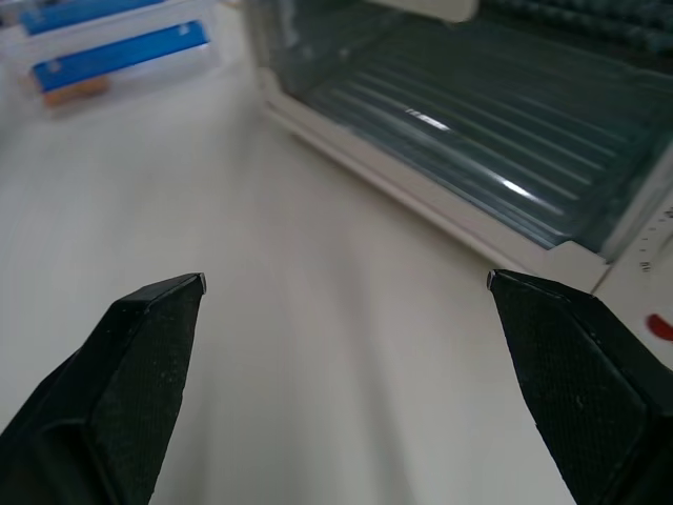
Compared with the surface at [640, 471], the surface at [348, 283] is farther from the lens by 0.178 meters.
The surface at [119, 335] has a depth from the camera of 0.067 meters.
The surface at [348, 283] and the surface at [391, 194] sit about 0.063 meters from each other.
